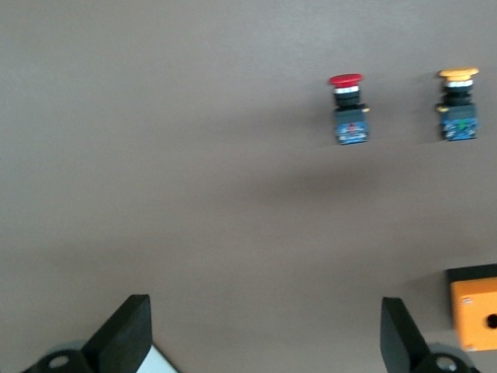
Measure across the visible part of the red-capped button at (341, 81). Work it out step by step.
Real span ≈ 3.5 cm
Opposite edges: (329, 81), (360, 81)
Span in pixels = 360 − 329 = 31 px
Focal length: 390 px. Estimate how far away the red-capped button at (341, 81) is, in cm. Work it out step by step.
Depth = focal length × real span / span in pixels = 390 × 3.5 / 31 = 44.0 cm
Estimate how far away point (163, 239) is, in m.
0.534
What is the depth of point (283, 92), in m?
0.472
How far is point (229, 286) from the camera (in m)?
0.545
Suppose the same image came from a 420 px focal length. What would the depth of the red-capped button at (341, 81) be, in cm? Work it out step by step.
Depth = focal length × real span / span in pixels = 420 × 3.5 / 31 = 47.4 cm
